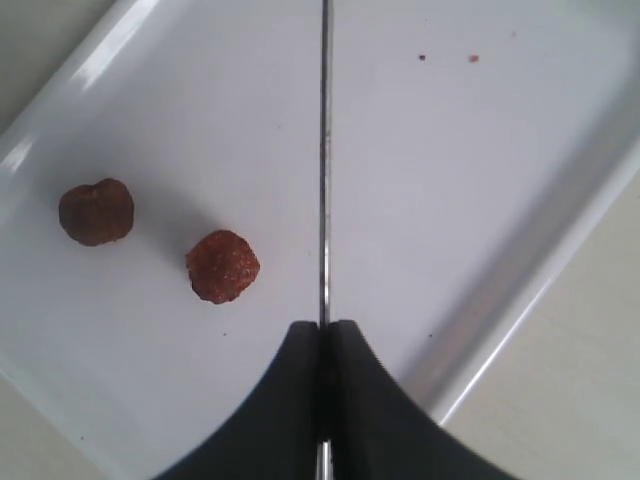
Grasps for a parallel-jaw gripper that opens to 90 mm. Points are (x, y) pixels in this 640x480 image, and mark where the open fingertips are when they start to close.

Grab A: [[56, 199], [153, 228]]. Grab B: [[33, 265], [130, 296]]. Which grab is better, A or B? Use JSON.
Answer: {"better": "A", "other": "misses"}

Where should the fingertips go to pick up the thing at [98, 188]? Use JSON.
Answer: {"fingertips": [[84, 275], [123, 153]]}

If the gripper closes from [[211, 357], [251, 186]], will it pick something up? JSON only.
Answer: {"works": true}

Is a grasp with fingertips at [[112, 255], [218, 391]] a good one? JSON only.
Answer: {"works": false, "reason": "misses"}

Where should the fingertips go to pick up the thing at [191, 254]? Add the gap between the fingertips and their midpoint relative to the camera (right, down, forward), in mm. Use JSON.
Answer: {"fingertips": [[218, 335], [236, 205]], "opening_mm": 48, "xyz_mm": [-33, 18, 182]}

